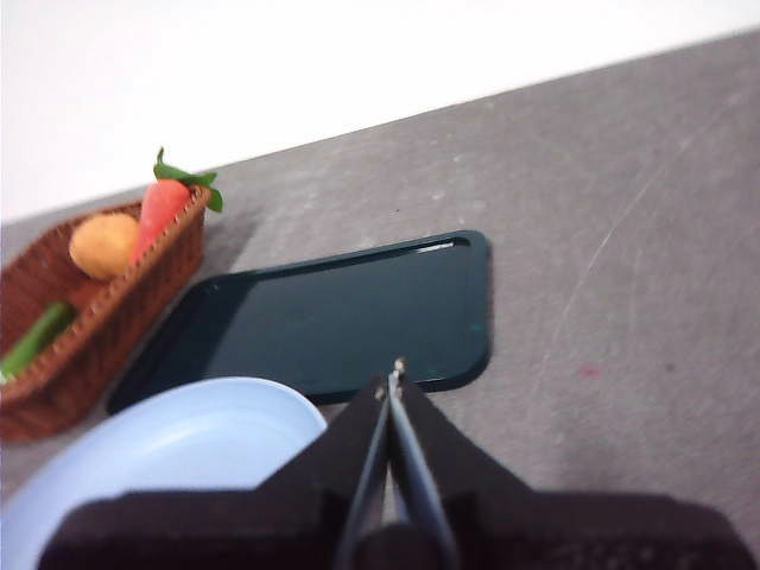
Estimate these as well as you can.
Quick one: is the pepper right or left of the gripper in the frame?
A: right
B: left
B
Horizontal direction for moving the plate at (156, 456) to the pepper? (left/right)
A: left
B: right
A
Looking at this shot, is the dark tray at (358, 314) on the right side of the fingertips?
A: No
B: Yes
A
